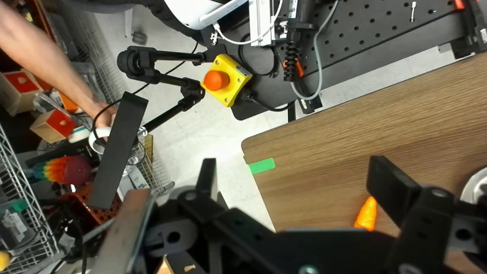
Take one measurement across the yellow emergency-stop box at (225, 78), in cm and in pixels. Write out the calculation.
Physical span ≈ 7.9 cm
Opposite edges: (213, 95), (238, 63)
Span in the image = sqrt((238 - 213)^2 + (95 - 63)^2) = 41 px
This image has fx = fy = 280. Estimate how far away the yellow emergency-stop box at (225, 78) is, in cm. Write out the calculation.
Depth = focal length * physical span / span in the image = 280 * 7.9 / 41 = 54.0 cm
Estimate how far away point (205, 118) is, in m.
1.50
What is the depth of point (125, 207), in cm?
10.6
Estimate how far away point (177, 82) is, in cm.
51.1
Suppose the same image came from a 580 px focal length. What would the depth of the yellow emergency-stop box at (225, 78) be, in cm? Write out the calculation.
Depth = focal length * physical span / span in the image = 580 * 7.9 / 41 = 111.8 cm
